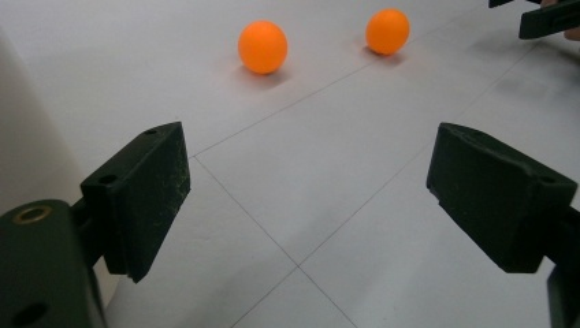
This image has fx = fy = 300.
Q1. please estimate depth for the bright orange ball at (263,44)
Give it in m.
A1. It's about 0.223 m away.

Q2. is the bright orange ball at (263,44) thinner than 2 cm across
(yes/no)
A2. no

